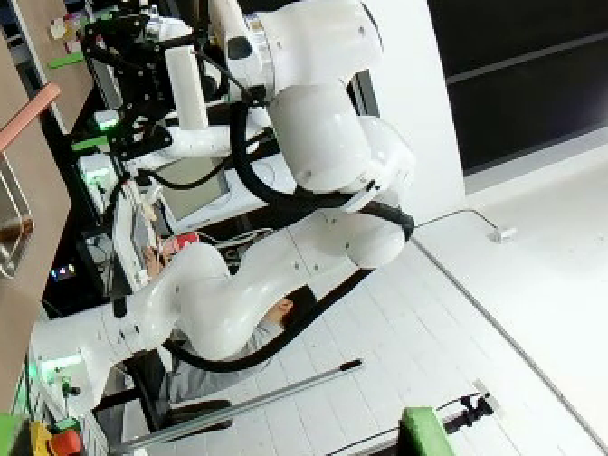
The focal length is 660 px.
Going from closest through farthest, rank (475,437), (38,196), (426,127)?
(38,196) → (475,437) → (426,127)

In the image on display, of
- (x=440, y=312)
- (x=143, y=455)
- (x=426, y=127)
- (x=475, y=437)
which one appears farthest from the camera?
(x=426, y=127)

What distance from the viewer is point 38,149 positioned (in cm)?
109.0

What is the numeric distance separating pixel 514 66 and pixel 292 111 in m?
5.313

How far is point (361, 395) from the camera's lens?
3771 millimetres

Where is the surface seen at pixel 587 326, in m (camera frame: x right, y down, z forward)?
(1.694, 0.567, 3.646)

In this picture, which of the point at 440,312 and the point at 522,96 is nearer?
the point at 440,312

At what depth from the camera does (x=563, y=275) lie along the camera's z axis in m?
4.185

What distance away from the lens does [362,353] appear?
411.9cm

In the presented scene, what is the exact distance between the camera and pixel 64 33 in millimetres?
2418

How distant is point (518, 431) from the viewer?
10.187 feet

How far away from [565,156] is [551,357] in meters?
2.687

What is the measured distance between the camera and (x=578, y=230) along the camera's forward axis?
4.620 metres

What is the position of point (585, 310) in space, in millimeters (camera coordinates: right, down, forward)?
(1741, 489, 3788)

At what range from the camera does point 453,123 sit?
5.393 m

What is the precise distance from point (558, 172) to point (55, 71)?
460.8 cm

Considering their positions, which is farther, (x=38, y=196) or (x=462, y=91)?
(x=462, y=91)

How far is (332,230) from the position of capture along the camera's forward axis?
1.076 metres

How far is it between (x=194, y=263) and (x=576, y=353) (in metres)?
2.962

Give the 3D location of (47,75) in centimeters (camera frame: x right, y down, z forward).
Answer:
(-81.5, -50.1, 197.3)

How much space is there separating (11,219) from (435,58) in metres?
4.871

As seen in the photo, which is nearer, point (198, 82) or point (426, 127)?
point (198, 82)

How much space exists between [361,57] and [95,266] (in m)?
2.170
